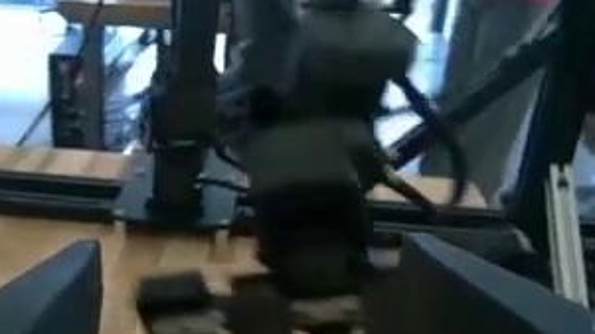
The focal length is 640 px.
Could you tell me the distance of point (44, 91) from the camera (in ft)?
11.26

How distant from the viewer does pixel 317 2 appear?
0.37 m

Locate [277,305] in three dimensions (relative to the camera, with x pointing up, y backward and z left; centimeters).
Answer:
(-6.2, -29.4, 1.0)

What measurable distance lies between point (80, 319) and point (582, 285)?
1.996 ft

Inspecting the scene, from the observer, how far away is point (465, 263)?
0.317ft

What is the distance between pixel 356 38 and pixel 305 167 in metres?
0.09

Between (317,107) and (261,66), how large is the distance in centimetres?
6.7

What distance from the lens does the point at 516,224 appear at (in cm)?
68.8

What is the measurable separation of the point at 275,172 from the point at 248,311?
0.07 meters

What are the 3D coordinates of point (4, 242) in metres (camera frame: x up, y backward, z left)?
(-0.076, -0.609, 0.294)

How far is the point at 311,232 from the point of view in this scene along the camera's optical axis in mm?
308

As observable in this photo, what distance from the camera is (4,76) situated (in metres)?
3.60

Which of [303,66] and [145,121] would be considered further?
[145,121]

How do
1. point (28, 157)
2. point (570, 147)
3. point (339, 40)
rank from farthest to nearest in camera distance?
point (28, 157) > point (570, 147) > point (339, 40)

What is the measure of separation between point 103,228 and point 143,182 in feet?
0.27

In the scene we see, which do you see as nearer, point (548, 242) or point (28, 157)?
point (548, 242)

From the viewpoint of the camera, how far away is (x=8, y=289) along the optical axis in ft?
0.26

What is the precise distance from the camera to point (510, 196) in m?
0.69

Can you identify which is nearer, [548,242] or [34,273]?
[34,273]

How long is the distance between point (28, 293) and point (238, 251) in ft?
1.88

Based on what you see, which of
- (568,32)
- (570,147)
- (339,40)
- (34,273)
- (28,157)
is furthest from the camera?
(28,157)

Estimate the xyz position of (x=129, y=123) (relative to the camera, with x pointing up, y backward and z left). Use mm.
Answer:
(180, -2582, 698)

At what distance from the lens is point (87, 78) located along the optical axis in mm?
1939
